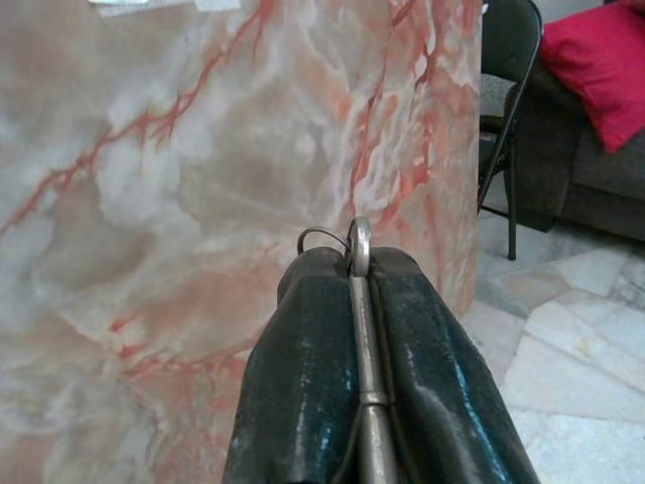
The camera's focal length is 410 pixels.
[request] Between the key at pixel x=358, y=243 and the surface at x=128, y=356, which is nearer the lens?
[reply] It's the key at pixel x=358, y=243.
